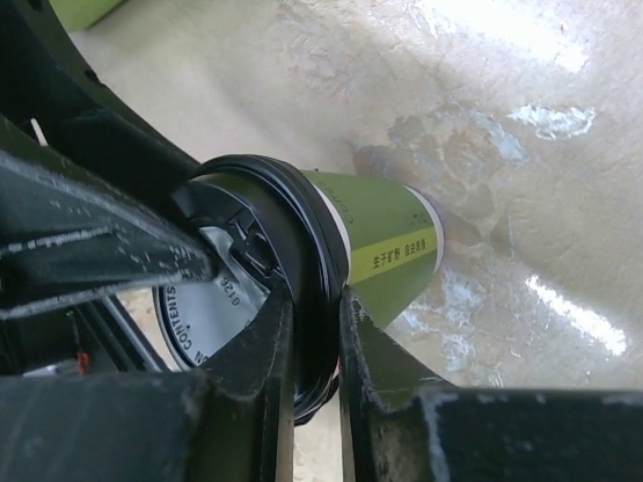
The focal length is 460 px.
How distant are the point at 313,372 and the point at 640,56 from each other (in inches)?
6.44

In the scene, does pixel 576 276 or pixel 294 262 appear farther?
pixel 576 276

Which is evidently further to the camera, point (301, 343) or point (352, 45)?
point (352, 45)

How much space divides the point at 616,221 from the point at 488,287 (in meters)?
0.061

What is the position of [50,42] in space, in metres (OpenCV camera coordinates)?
(-0.103, -0.076, 0.172)

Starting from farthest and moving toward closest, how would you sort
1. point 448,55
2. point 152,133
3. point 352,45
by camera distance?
point 352,45
point 448,55
point 152,133

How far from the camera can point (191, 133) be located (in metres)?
0.339

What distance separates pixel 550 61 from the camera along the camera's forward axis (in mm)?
184

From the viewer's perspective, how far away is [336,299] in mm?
135

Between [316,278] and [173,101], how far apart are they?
26.7cm

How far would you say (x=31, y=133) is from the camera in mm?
184

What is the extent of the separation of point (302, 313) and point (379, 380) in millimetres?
58

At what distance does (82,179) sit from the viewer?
14.3cm

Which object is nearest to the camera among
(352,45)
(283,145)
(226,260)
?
(226,260)

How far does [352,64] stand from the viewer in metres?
0.244

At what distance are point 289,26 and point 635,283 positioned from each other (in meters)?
0.221

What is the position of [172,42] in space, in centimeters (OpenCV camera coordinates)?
(-11.1, -14.8, 33.8)

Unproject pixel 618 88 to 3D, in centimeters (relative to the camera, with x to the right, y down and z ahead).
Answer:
(11.3, -5.8, 17.1)

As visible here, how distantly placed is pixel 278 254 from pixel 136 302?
34.5 cm

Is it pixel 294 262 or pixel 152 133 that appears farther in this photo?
pixel 152 133

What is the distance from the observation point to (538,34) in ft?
0.609

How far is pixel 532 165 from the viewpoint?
194 mm

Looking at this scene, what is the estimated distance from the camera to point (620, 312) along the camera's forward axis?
0.181 metres
